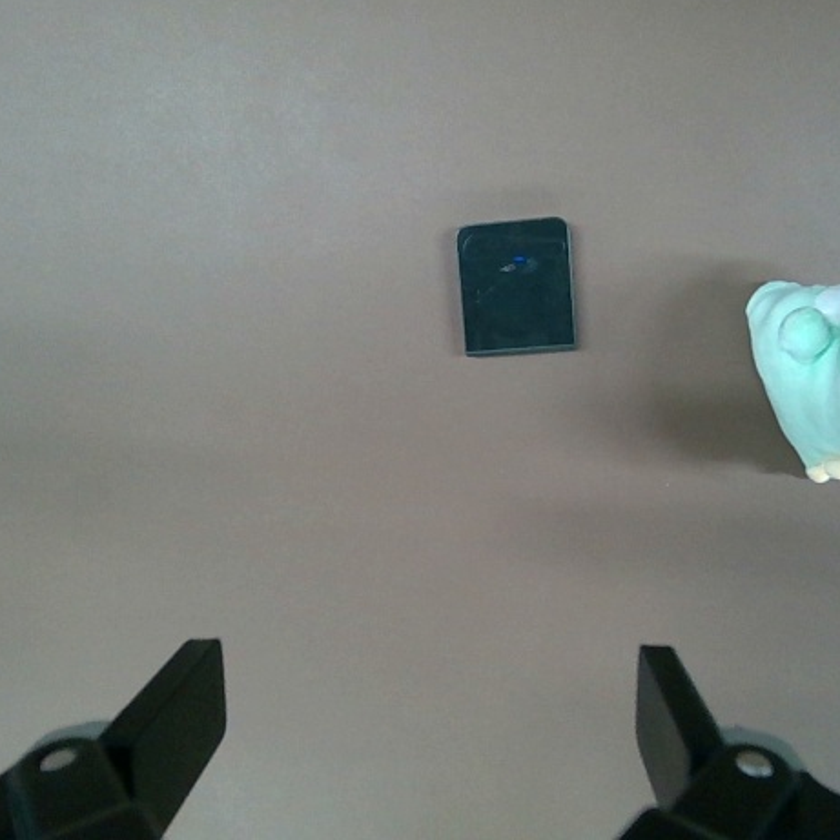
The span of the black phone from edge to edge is 3 inches.
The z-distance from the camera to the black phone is 18 inches.
